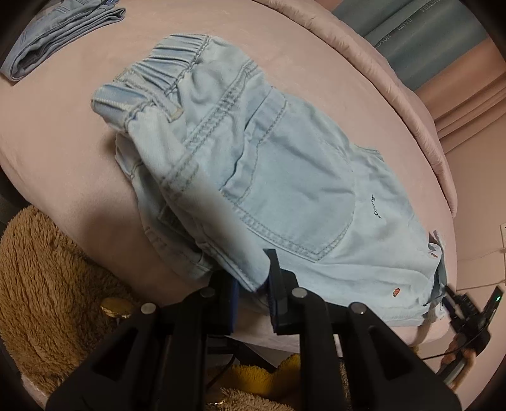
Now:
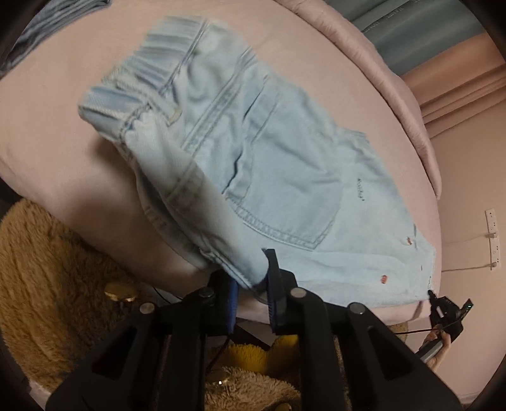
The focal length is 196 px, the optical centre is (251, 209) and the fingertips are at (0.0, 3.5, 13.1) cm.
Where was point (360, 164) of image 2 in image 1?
[374, 182]
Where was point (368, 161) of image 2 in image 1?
[383, 178]
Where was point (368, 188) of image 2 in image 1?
[381, 206]
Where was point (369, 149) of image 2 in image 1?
[383, 166]
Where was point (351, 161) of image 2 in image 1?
[365, 178]
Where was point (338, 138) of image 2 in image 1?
[351, 153]
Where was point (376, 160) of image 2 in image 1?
[391, 178]
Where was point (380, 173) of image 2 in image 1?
[394, 192]
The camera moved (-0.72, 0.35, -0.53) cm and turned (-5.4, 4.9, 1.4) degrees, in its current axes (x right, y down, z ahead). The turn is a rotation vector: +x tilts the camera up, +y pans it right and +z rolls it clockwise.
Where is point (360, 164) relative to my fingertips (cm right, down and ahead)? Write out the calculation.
Same point in image 1: (374, 182)
Lens distortion: too large to triangulate
Estimated depth: about 19.9 cm
Right of the camera: about 12.7 cm
Down from the camera: about -5.2 cm
Offset = (right, down, depth) - fingertips = (12.7, -5.2, 19.9) - (0.0, 3.5, 13.1) = (12.7, -8.7, 6.8) cm
Between the fingers? no
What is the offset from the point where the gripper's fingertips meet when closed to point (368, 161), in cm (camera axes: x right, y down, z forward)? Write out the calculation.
Same point in image 1: (383, 178)
Lens distortion: too large to triangulate
Estimated depth: about 20.2 cm
Right of the camera: about 14.3 cm
Down from the camera: about -5.8 cm
Offset = (right, down, depth) - fingertips = (14.3, -5.8, 20.2) - (0.0, 3.5, 13.1) = (14.3, -9.3, 7.1) cm
Between the fingers? no
